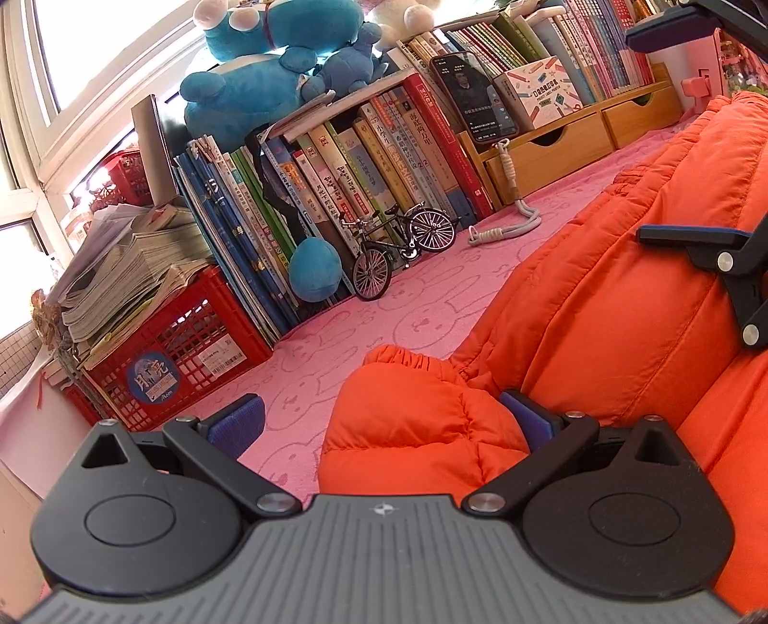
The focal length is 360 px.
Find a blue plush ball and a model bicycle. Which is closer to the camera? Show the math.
Blue plush ball: at (316, 263), depth ≈ 42.4 cm
Model bicycle: at (425, 228), depth ≈ 47.2 cm
Compare the depths: 42.4 < 47.2
Closer to the camera: blue plush ball
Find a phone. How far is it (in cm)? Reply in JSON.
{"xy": [460, 72], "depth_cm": 43.9}
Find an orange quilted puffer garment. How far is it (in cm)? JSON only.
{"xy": [604, 326], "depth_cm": 11.7}
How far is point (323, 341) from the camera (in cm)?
40.1
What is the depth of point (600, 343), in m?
0.115
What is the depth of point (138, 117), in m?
0.343
